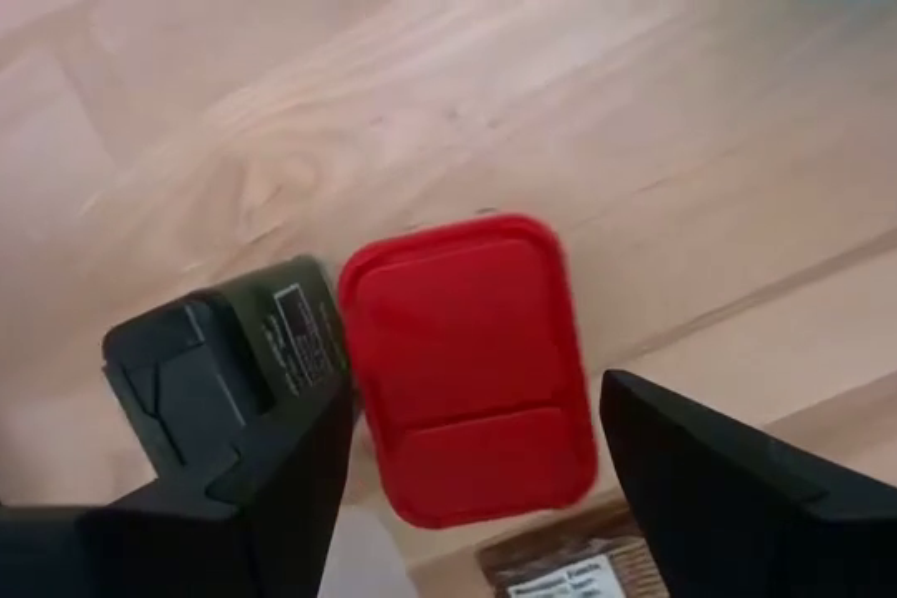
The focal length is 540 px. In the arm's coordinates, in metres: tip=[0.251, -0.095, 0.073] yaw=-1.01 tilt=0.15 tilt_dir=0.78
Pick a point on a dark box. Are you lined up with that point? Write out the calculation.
Dark box: at (220, 359)
Spot straight below the gripper: (471, 393)
Error right in the image ~ -0.053 m
Error up in the image ~ 0.005 m
Image right, in the arm's axes = (cos(yaw), sin(yaw)) = (cos(-1.01), sin(-1.01)) = (0.532, -0.847)
Image up, in the arm's axes = (-sin(yaw), cos(yaw)) = (0.847, 0.532)
Move = error right * image right + error up * image up = -0.053 * (0.532, -0.847) + 0.005 * (0.847, 0.532) = (-0.024, 0.048) m
New position = tip + move = (0.251, -0.095) + (-0.024, 0.048) = (0.227, -0.047) m
Length of the move = sqrt((-0.024)**2 + 0.048**2) = 0.054 m
Lined up (within 0.02 m)? 0.054 >= 0.02, so no
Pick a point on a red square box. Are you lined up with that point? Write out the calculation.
Red square box: at (465, 359)
Spot straight below the gripper: (471, 393)
Error right in the image ~ -0.002 m
Error up in the image ~ 0.007 m
Image right, in the arm's axes = (cos(yaw), sin(yaw)) = (cos(-1.01), sin(-1.01)) = (0.532, -0.847)
Image up, in the arm's axes = (-sin(yaw), cos(yaw)) = (0.847, 0.532)
Move = error right * image right + error up * image up = -0.002 * (0.532, -0.847) + 0.007 * (0.847, 0.532) = (0.005, 0.005) m
New position = tip + move = (0.251, -0.095) + (0.005, 0.005) = (0.256, -0.090) m
Length of the move = sqrt(0.005**2 + 0.005**2) = 0.007 m
Lined up (within 0.02 m)? 0.007 < 0.02, so yes
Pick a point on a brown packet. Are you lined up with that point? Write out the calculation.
Brown packet: at (562, 563)
Spot straight below the gripper: (471, 393)
Error right in the image ~ 0.040 m
Error up in the image ~ -0.098 m
Image right, in the arm's axes = (cos(yaw), sin(yaw)) = (cos(-1.01), sin(-1.01)) = (0.532, -0.847)
Image up, in the arm's axes = (-sin(yaw), cos(yaw)) = (0.847, 0.532)
Move = error right * image right + error up * image up = 0.040 * (0.532, -0.847) + (-0.098) * (0.847, 0.532) = (-0.062, -0.086) m
New position = tip + move = (0.251, -0.095) + (-0.062, -0.086) = (0.189, -0.181) m
Length of the move = sqrt((-0.062)**2 + (-0.086)**2) = 0.106 m
Lined up (within 0.02 m)? 0.106 >= 0.02, so no
